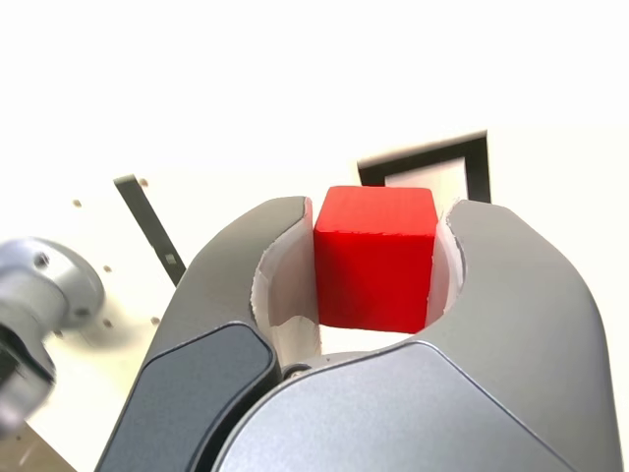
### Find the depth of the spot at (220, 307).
Looking through the camera, the spot at (220, 307) is about 7.8 cm away.

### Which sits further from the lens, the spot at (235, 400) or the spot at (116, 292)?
In this photo, of the spot at (116, 292) and the spot at (235, 400), the more distant one is the spot at (116, 292).

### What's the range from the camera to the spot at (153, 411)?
Seen from the camera, the spot at (153, 411) lies at a depth of 6.1 cm.

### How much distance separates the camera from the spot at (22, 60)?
The spot at (22, 60) sits 26.4 cm from the camera.

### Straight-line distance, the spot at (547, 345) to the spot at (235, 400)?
The actual distance between the spot at (547, 345) and the spot at (235, 400) is close to 5.0 cm.

